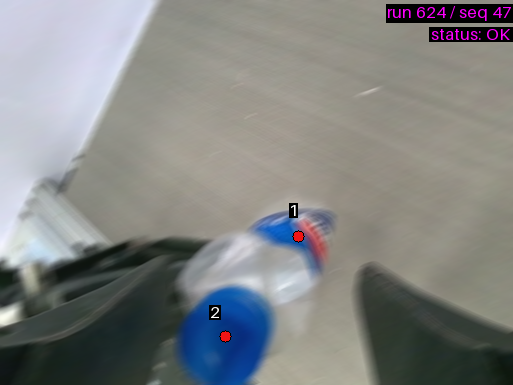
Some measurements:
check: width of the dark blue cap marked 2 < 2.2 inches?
yes
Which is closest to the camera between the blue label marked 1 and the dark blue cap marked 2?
the dark blue cap
